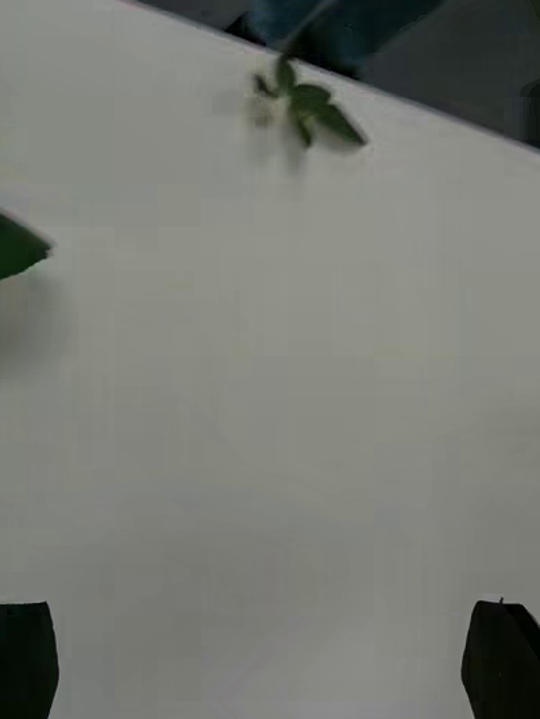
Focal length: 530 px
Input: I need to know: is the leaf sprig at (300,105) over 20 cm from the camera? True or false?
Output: true
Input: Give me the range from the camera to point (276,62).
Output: Maybe 49.2 cm.
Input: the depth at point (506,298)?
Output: 64.7 cm or so.
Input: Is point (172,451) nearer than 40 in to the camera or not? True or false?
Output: true
